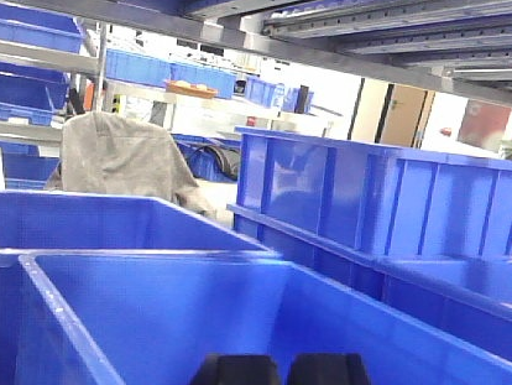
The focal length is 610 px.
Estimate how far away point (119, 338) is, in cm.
64.6
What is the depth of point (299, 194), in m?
1.000
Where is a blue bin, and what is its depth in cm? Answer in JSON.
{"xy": [118, 329], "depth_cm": 64.4}
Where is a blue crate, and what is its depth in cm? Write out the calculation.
Location: (381, 199)
Edge pixels: (376, 254), (390, 146)
Size in pixels = √((390 − 376)² + (254 − 146)²) = 109 px
True size ≈ 15.8 cm
Depth = focal length × true size ÷ size in pixels = 610 × 15.8 ÷ 109 = 88.4 cm
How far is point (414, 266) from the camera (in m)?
0.850
